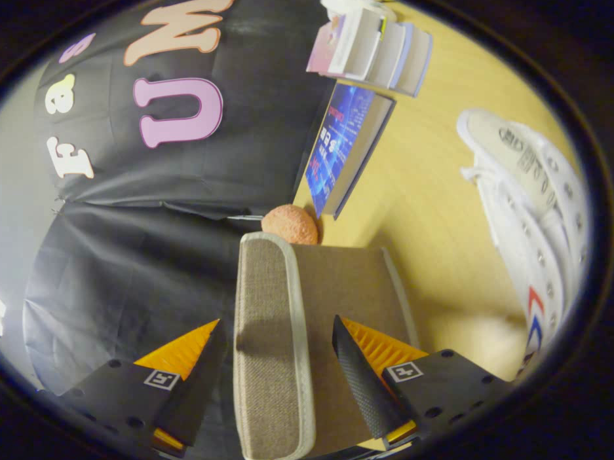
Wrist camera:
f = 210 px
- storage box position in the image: column 360, row 283
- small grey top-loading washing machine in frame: No
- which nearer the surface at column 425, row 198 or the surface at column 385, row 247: The surface at column 425, row 198
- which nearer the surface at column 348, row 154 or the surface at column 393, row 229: The surface at column 393, row 229
